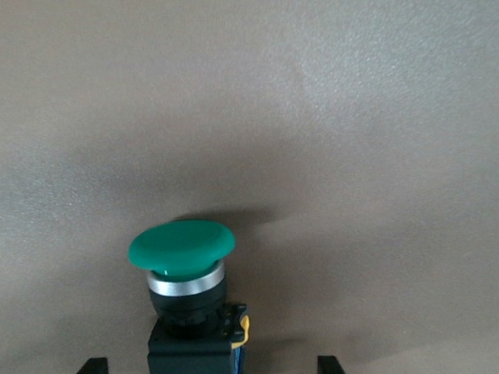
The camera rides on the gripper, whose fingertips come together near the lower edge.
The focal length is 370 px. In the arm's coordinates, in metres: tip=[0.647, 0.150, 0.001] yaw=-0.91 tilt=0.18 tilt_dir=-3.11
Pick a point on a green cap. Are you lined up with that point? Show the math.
Green cap: at (181, 249)
Going straight down, the gripper lands at: (213, 363)
Gap right in the image ≈ -0.009 m
Gap up in the image ≈ 0.057 m
Image right, in the arm's axes = (cos(yaw), sin(yaw)) = (cos(-0.91), sin(-0.91)) = (0.614, -0.790)
Image up, in the arm's axes = (-sin(yaw), cos(yaw)) = (0.790, 0.614)
Move = gap right * image right + gap up * image up = -0.009 * (0.614, -0.790) + 0.057 * (0.790, 0.614) = (0.040, 0.042) m
Goal = tip + move = (0.647, 0.150) + (0.040, 0.042) = (0.687, 0.192) m
Distance to move = sqrt(0.040^2 + 0.042^2) = 0.058 m
Lined up (within 0.02 m)? 0.058 >= 0.02, so no
